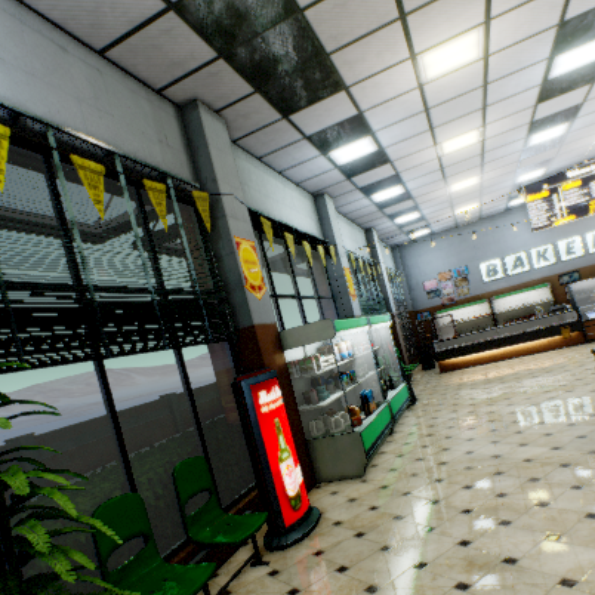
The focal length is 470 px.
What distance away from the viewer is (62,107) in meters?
4.12

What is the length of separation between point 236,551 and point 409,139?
7.60 metres

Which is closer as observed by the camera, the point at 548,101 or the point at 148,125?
the point at 148,125

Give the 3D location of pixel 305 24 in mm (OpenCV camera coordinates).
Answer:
(69, -2727, 5285)

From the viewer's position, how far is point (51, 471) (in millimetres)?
2227

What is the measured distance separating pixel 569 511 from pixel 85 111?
5304 mm

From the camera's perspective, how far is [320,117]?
24.1 ft

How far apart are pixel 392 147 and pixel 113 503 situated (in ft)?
26.5

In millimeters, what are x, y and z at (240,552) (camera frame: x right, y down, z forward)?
(-565, 2533, 4357)

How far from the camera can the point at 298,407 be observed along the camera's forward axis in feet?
21.3

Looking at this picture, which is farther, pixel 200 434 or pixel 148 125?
pixel 148 125

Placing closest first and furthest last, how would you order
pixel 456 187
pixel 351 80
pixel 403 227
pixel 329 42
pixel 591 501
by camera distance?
pixel 591 501 → pixel 329 42 → pixel 351 80 → pixel 456 187 → pixel 403 227

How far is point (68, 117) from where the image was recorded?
13.6 ft

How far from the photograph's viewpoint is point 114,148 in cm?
435

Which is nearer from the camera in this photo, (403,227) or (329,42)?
(329,42)

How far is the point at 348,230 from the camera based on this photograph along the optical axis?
1347cm

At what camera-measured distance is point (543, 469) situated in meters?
4.72

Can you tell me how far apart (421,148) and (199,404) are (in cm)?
1333

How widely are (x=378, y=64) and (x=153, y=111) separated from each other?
2871mm

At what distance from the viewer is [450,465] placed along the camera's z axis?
18.2ft

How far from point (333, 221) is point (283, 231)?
142 inches

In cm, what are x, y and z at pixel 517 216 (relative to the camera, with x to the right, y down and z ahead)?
(837, -291, 1905)

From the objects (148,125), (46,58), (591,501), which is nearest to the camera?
(591,501)
